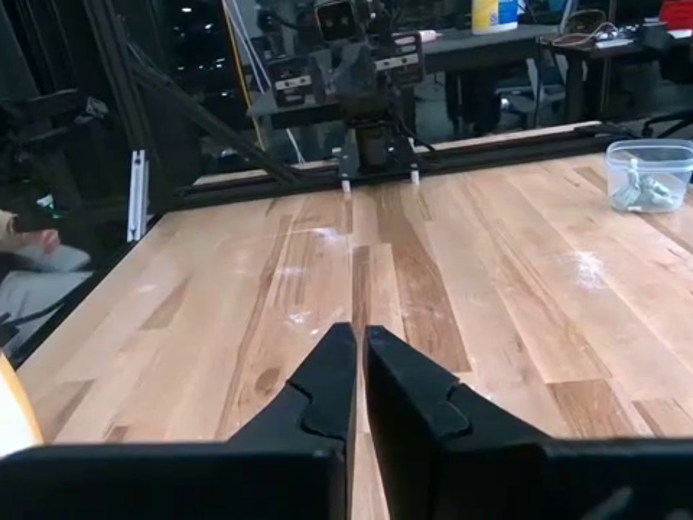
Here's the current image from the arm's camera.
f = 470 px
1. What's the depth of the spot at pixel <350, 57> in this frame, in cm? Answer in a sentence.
Along the camera's viewing axis, the spot at pixel <350, 57> is 51.9 cm out.
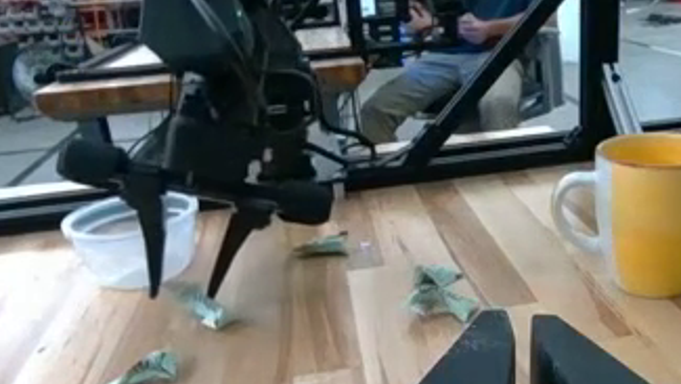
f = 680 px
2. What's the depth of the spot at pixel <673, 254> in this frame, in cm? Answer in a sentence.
Along the camera's viewing axis, the spot at pixel <673, 254> is 43.3 cm out.
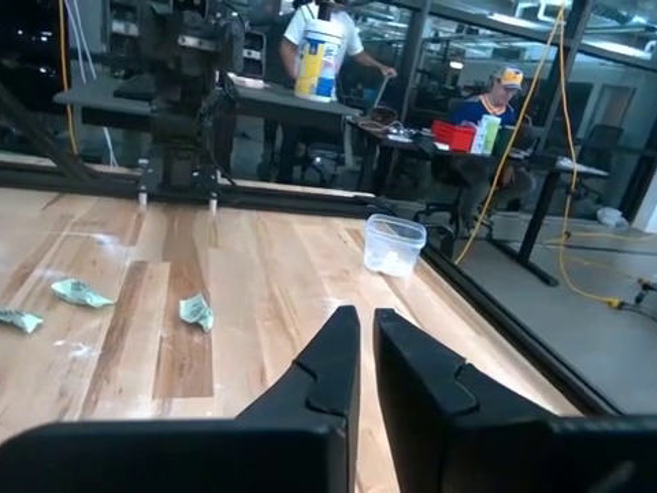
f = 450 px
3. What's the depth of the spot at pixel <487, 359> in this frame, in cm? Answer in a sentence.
Along the camera's viewing axis, the spot at pixel <487, 359> is 45.3 cm out.
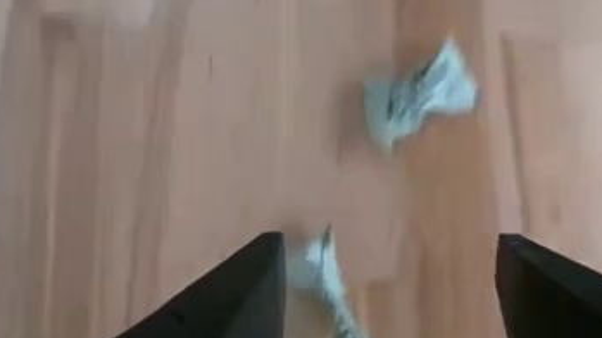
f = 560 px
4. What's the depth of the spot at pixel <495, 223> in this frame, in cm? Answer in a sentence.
Along the camera's viewing axis, the spot at pixel <495, 223> is 19.6 cm out.
